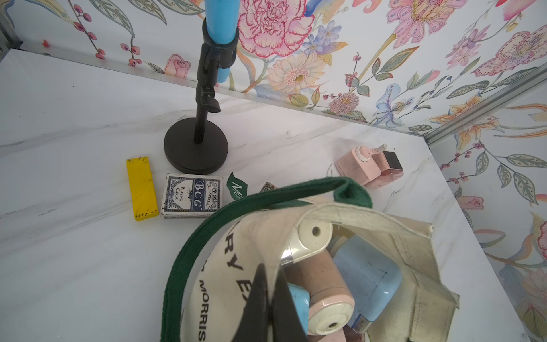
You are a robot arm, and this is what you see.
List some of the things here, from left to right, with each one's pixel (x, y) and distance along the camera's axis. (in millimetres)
yellow rectangular block: [145, 206]; 279 mm
playing card box: [184, 195]; 299 mm
black round base stand: [187, 156]; 329 mm
blue plastic device: [222, 16]; 181 mm

